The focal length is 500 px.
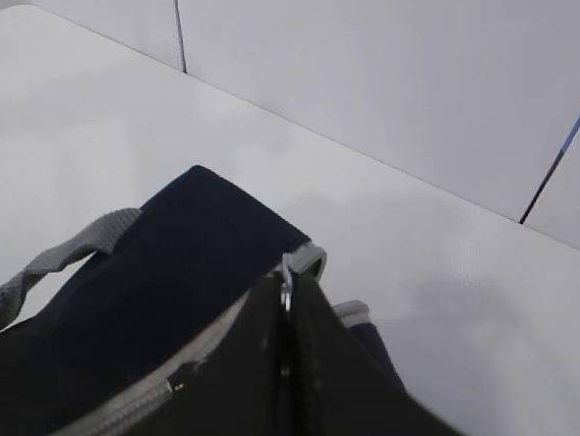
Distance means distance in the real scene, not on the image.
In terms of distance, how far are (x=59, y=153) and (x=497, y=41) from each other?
0.41 m

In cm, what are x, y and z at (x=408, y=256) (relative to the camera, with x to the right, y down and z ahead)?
(10.1, 3.2, 42.7)

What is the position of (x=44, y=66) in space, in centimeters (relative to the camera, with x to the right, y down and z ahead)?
(-29.6, -18.2, 60.1)

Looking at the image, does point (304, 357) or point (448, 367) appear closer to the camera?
point (304, 357)

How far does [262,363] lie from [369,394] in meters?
0.02

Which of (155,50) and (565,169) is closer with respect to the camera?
(565,169)

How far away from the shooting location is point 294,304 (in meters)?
0.10

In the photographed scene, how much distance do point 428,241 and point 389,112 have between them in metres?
0.13

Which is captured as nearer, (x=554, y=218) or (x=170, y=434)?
(x=170, y=434)

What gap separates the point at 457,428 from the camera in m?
0.33

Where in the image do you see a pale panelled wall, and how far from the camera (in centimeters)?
(388,70), 44.2 centimeters

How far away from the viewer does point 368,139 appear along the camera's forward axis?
0.50 m

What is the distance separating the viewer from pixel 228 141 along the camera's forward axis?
1.702 feet

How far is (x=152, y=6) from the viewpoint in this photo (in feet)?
1.86

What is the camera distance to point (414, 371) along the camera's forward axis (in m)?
0.36

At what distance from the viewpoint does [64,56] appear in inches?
24.33

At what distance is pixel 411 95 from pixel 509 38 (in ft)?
0.32

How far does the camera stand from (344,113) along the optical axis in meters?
0.50
